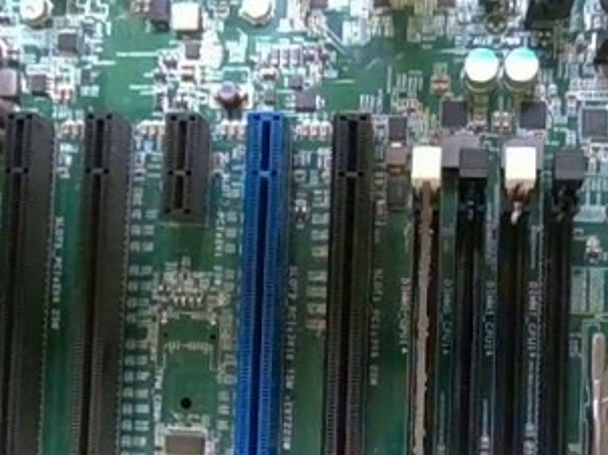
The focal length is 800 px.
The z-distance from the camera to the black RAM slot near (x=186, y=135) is 0.191 meters.
